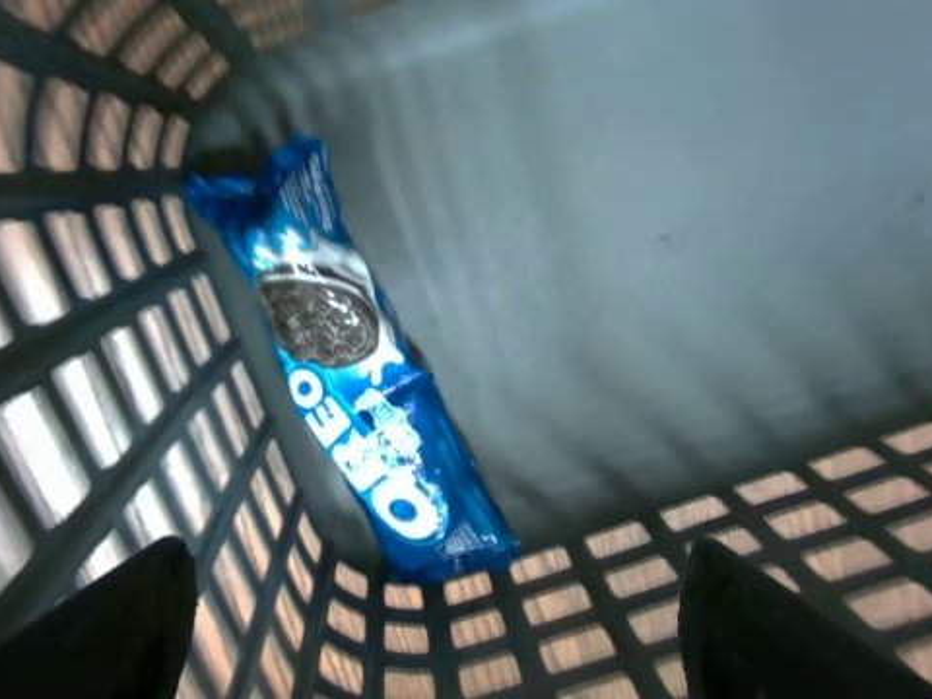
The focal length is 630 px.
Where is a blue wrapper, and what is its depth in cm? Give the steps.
Location: (364, 391)
Endpoints: (258, 177), (454, 576)
Apparent size = sqrt((454 - 258)^2 + (576 - 177)^2) = 445 px
True size ≈ 17.2 cm
Distance = focal length * true size / apparent size = 630 * 17.2 / 445 = 24.4 cm
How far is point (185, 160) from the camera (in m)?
0.227
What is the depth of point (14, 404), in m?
0.120
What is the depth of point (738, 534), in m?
0.252
